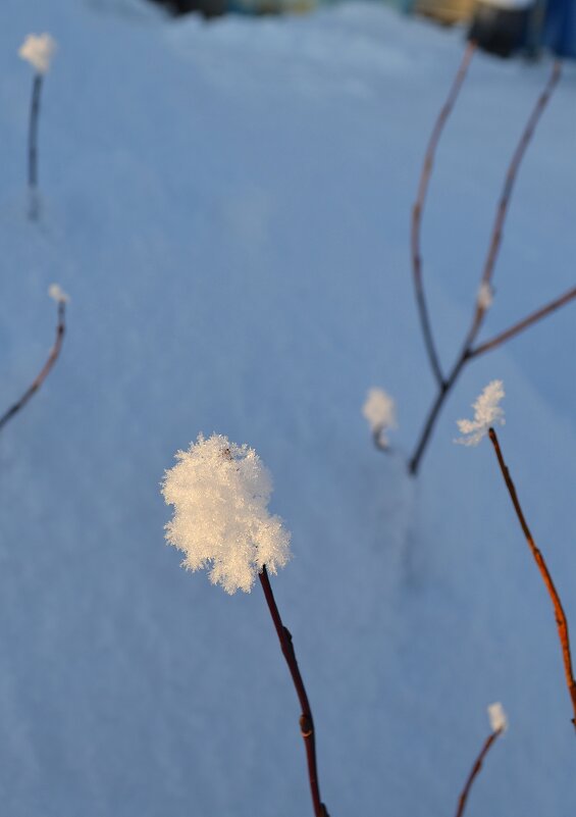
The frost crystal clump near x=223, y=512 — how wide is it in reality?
2.8 centimetres.

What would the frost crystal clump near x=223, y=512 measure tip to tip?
3.9 centimetres.

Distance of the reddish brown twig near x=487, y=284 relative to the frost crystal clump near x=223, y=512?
26.6 centimetres.

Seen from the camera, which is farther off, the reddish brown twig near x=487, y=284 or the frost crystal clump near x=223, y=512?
The reddish brown twig.

